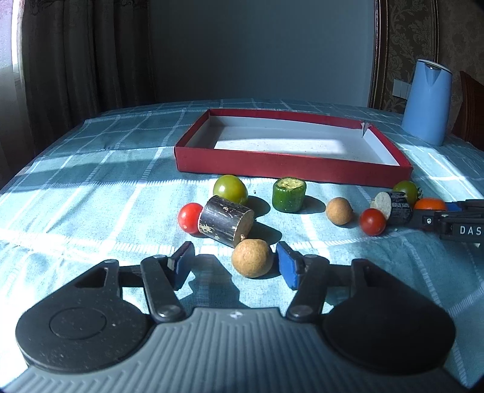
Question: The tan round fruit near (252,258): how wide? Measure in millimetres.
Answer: Approximately 27 mm

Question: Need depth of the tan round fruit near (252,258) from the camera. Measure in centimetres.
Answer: Approximately 14.0 cm

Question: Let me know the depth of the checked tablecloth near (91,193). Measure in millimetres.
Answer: Approximately 237 mm

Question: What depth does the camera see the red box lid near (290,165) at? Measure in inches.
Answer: Approximately 9.8 in

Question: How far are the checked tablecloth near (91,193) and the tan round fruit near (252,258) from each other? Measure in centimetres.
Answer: Approximately 21.5 cm

